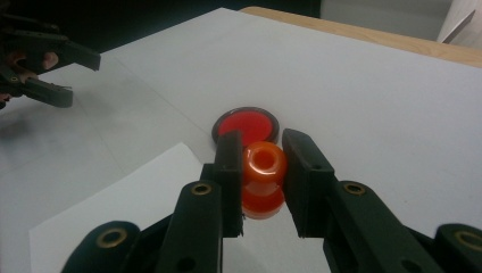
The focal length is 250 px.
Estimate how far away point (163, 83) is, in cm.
36.9
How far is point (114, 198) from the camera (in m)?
0.22
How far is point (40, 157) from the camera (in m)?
0.28
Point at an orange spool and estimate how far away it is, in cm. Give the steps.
Position in the image: (263, 156)
Edge pixels: (263, 218), (265, 142)
Apparent size = √((265 - 263)² + (218 - 142)²) = 76 px
Real size ≈ 2.9 cm
Distance from the camera = focal length · real size / apparent size = 250 · 2.9 / 76 = 9.5 cm
